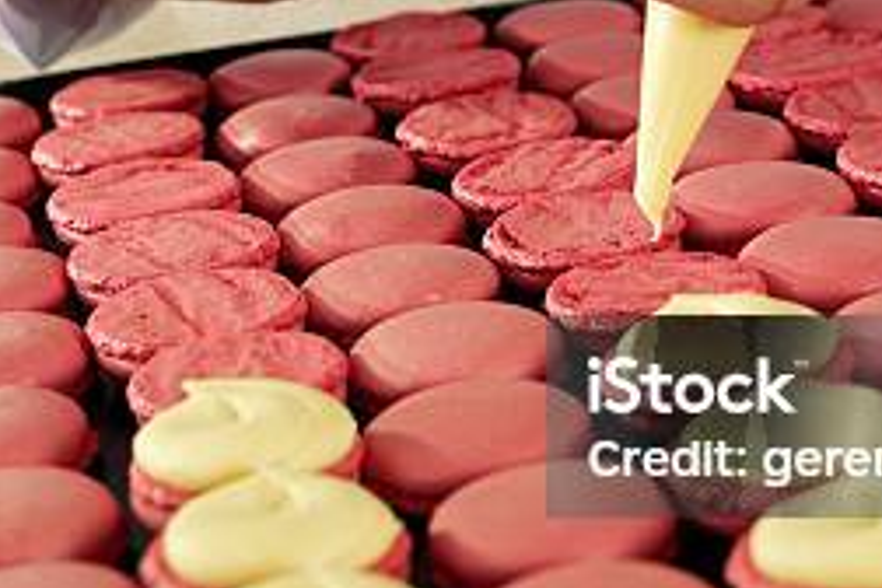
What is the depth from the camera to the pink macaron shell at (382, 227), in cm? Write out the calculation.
Opposite edges: (281, 244), (459, 208)
True size parallel to the image plane: about 3.9 cm
Size in the image = sqrt((459 - 281)^2 + (244 - 208)^2) = 182 px
Focal length: about 2650 px
Distance from the camera = focal length * true size / size in the image = 2650 * 3.9 / 182 = 56.8 cm
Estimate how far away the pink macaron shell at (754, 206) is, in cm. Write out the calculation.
Opposite edges: (682, 233), (841, 178)
True size parallel to the image plane: about 3.6 cm
Size in the image = sqrt((841 - 682)^2 + (233 - 178)^2) = 168 px
Distance from the camera = focal length * true size / size in the image = 2650 * 3.6 / 168 = 56.8 cm
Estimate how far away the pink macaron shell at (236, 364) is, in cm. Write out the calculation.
Opposite edges: (125, 387), (347, 361)
True size parallel to the image plane: about 4.2 cm
Size in the image = sqrt((347 - 125)^2 + (387 - 361)^2) = 224 px
Distance from the camera = focal length * true size / size in the image = 2650 * 4.2 / 224 = 49.7 cm
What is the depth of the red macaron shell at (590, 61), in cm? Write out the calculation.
Opposite edges: (529, 81), (640, 38)
True size parallel to the image plane: about 3.0 cm
Size in the image = sqrt((640 - 529)^2 + (81 - 38)^2) = 119 px
Distance from the camera = focal length * true size / size in the image = 2650 * 3.0 / 119 = 66.8 cm
